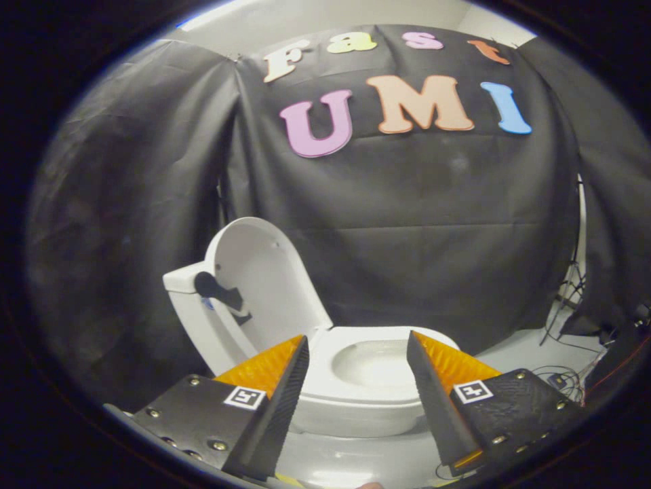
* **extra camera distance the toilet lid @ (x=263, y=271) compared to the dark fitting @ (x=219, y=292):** 0.22 m
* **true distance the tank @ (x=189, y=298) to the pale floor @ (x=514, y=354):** 1.24 m
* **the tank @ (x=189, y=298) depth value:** 0.36 m
